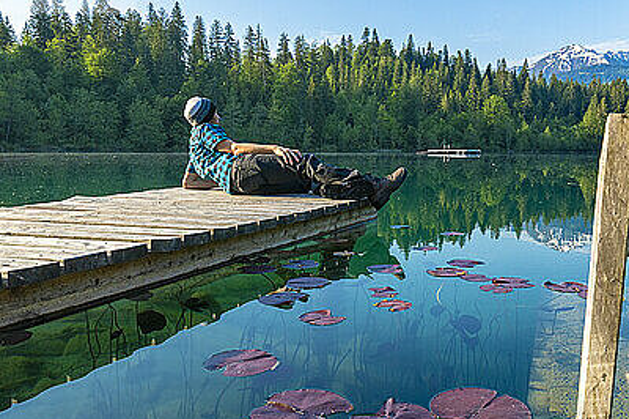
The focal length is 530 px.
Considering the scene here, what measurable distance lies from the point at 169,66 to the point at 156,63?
3.88ft

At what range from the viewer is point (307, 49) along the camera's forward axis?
73.9 meters

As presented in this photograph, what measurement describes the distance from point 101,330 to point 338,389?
1.50 meters

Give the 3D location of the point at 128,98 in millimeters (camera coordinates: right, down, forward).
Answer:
(-15865, -9553, 47627)

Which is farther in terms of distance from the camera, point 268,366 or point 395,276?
point 395,276

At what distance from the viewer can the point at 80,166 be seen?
23111 millimetres

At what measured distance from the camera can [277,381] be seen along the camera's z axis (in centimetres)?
233

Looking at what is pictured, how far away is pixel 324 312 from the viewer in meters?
3.32

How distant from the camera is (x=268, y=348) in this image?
9.03 ft

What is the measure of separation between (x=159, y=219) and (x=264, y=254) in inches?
39.4

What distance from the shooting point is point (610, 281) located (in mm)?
1411

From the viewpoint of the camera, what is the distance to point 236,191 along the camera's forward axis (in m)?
6.44

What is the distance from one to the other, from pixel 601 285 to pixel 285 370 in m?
1.49

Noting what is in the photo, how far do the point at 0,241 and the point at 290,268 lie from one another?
6.81 feet

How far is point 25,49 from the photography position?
44.6 m

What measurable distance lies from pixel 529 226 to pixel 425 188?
6.85 metres

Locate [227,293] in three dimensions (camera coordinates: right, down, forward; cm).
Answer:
(-61, 60, 387)

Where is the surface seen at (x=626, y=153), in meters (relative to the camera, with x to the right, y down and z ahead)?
(0.83, -0.15, 1.32)

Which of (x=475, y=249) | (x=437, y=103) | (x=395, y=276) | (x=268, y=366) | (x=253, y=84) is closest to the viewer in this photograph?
(x=268, y=366)

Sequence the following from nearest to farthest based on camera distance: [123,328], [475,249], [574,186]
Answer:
[123,328]
[475,249]
[574,186]

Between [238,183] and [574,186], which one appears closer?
[238,183]

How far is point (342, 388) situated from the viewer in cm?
227

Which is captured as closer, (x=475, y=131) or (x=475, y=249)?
(x=475, y=249)
